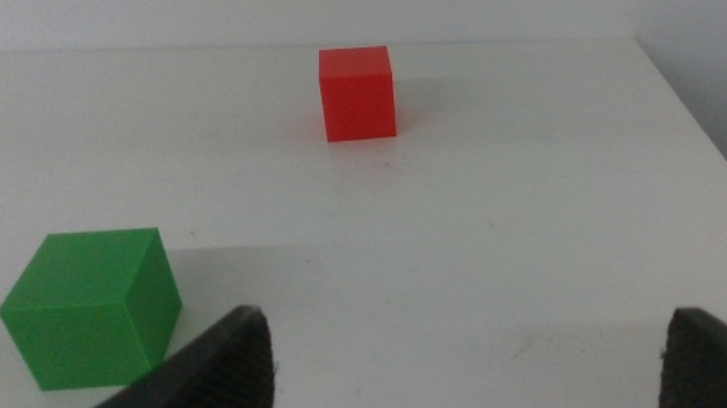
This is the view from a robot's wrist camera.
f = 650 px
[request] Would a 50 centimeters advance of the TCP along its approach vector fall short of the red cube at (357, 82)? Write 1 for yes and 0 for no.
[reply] 0
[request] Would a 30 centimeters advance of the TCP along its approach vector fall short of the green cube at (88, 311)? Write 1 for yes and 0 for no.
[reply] 0
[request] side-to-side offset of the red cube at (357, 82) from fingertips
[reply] 6.4 centimeters to the left
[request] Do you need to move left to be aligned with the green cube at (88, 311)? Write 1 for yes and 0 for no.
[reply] 1
